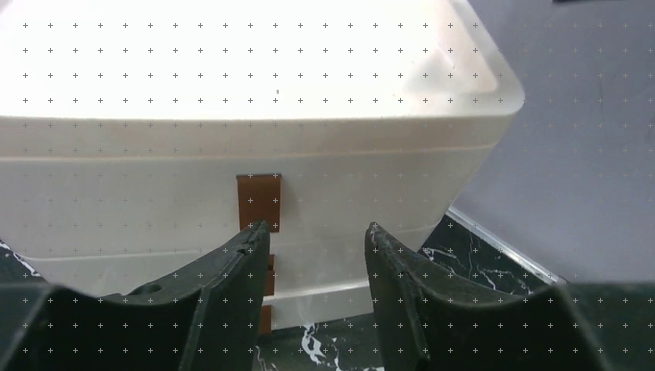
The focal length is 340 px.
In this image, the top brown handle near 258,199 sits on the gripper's left.
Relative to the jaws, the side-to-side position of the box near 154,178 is 7.0 centimeters to the left.
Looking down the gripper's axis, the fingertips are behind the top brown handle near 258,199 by 1.9 centimeters.
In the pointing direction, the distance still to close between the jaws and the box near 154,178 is 1.4 centimeters.
